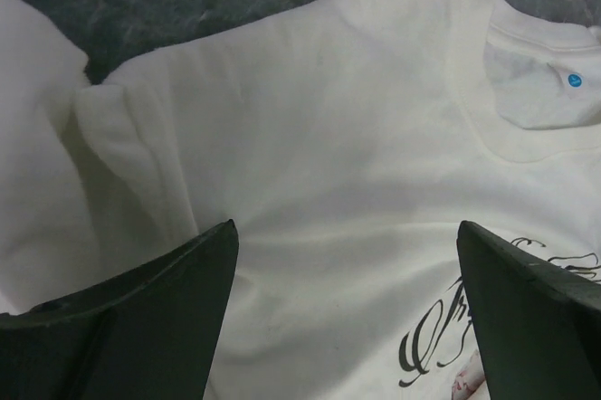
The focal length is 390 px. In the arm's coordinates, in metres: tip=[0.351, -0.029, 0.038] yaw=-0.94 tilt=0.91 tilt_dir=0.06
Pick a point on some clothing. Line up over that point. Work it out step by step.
Clothing: pixel (403, 110)
Spot straight below the gripper: (313, 219)
Gap right in the image: about 0.049 m
Gap up in the image: about 0.047 m
Image right, in the arm's axes = (cos(yaw), sin(yaw)) = (cos(-0.94), sin(-0.94)) = (0.590, -0.808)
Image up, in the arm's axes = (-sin(yaw), cos(yaw)) = (0.808, 0.590)
Move = gap right * image right + gap up * image up = 0.049 * (0.590, -0.808) + 0.047 * (0.808, 0.590) = (0.067, -0.012) m
Target = tip + move = (0.351, -0.029) + (0.067, -0.012) = (0.418, -0.041) m
Length of the move = sqrt(0.067^2 + (-0.012)^2) = 0.068 m
Lined up before moving (within 0.02 m)? 0.068 >= 0.02, so no
